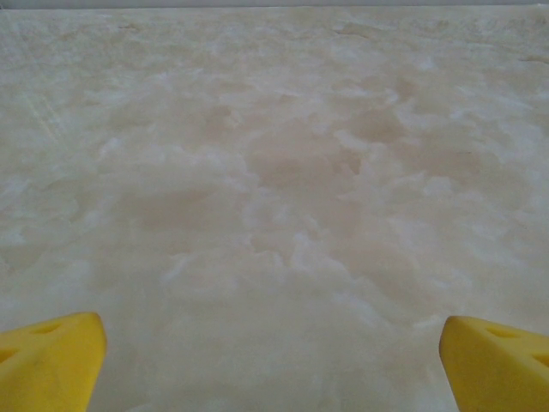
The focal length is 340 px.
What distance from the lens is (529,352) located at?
0.070 metres

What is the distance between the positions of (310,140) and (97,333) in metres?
0.170

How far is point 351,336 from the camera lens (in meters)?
0.145

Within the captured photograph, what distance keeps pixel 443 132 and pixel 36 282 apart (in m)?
0.254

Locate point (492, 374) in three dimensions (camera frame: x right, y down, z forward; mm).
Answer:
(49, 37, 74)

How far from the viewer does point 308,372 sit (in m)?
0.136

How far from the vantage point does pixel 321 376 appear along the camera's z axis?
135 millimetres

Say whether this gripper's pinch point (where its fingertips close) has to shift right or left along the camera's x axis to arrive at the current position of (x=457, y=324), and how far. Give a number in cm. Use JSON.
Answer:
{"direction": "right", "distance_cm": 4.8}

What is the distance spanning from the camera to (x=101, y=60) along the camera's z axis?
0.289 meters

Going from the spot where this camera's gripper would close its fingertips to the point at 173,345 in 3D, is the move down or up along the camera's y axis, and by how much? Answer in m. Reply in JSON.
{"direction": "down", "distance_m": 0.024}

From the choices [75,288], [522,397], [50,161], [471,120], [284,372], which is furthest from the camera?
[471,120]

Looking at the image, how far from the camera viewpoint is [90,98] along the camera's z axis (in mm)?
254

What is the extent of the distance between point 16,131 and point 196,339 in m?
0.200

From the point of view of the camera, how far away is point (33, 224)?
7.15 inches

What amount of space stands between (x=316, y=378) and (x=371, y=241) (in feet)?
0.240

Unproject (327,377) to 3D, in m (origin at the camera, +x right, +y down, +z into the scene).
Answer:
(0.023, 0.068, 0.135)

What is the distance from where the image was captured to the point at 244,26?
327 mm

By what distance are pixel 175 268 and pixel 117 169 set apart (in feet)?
0.273

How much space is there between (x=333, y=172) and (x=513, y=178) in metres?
0.108

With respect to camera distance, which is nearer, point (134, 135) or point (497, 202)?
point (497, 202)

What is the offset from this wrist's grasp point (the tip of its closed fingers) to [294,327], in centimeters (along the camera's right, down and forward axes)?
(1.0, 1.7, 5.3)

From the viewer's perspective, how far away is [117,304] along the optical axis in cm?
15.4

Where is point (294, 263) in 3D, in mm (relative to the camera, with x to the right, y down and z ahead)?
(13, 27, 167)

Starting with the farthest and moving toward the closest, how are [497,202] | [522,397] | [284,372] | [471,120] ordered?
[471,120], [497,202], [284,372], [522,397]

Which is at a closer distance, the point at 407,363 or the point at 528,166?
the point at 407,363

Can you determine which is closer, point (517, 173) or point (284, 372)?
point (284, 372)

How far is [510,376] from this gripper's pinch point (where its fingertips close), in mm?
55
